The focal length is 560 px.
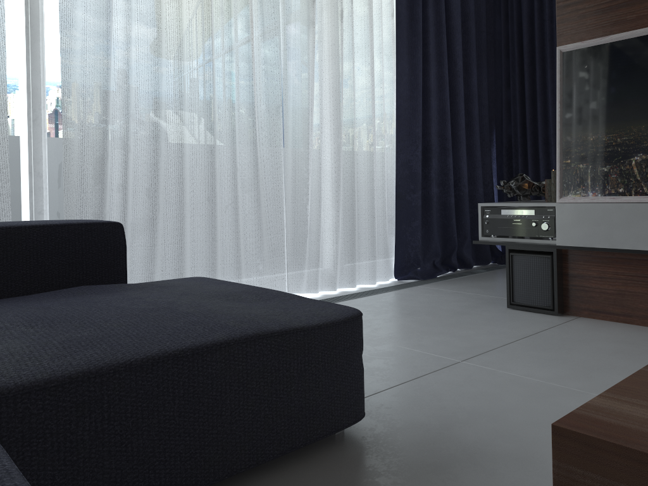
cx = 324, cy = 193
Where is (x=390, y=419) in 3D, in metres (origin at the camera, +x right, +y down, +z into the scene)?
(0.17, 0.57, 1.40)

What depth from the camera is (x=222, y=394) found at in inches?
41.3

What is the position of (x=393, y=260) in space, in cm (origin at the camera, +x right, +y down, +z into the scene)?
(45, 43, 361)

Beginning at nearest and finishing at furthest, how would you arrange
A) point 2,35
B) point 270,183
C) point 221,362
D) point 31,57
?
point 221,362, point 2,35, point 31,57, point 270,183

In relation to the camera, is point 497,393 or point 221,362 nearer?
point 221,362

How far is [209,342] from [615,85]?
2054 mm

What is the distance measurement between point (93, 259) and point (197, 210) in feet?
3.11

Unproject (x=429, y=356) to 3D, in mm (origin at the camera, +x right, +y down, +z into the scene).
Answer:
(366, 565, 1931)

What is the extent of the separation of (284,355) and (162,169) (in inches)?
62.4

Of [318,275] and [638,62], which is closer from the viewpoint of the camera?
[638,62]

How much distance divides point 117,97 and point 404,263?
2063mm

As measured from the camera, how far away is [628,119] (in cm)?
229

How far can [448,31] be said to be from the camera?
13.0 feet

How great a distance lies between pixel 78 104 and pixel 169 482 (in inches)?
69.1

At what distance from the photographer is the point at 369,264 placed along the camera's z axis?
3.39m

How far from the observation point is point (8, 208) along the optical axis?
2146 mm

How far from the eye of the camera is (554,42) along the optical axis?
4.00 meters

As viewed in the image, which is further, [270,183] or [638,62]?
[270,183]

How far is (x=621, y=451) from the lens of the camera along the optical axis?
50 cm

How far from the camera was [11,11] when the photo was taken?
7.42 ft

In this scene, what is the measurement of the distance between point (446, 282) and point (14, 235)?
8.35 ft

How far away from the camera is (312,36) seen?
10.00ft

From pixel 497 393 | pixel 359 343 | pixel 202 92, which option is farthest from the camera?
pixel 202 92
